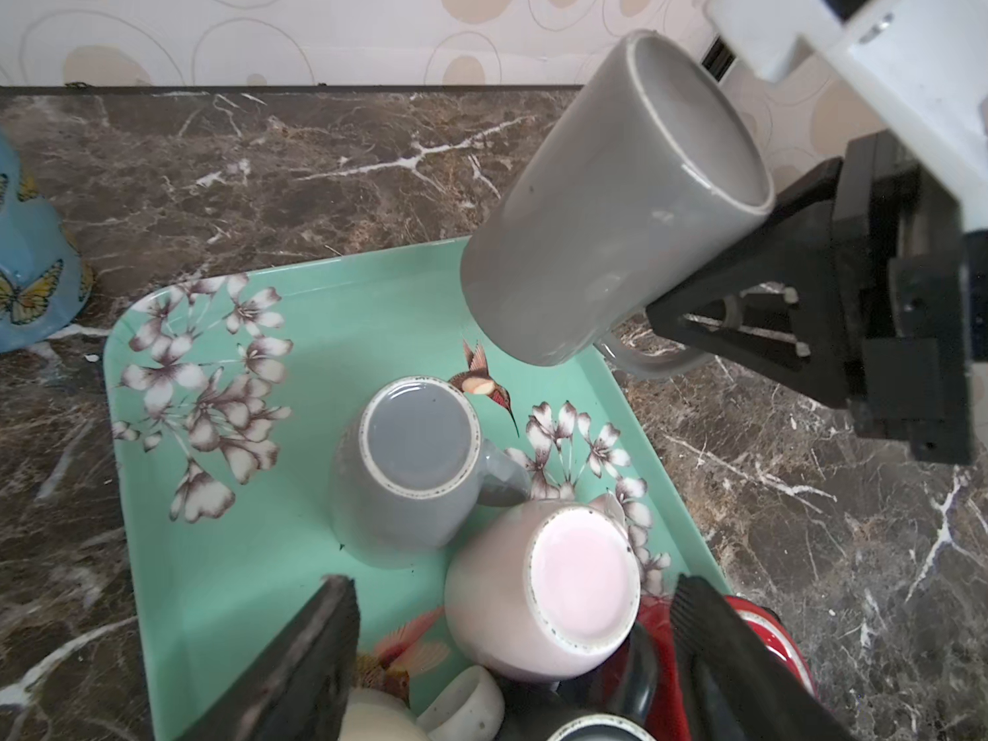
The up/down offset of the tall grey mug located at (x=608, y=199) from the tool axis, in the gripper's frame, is 63 mm up.
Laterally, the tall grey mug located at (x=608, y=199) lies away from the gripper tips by 31 mm right.
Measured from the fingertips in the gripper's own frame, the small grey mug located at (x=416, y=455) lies 42 mm left, 34 mm down and 86 mm forward.
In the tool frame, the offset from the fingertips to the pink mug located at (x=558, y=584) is 18 mm right, 73 mm down and 58 mm forward.
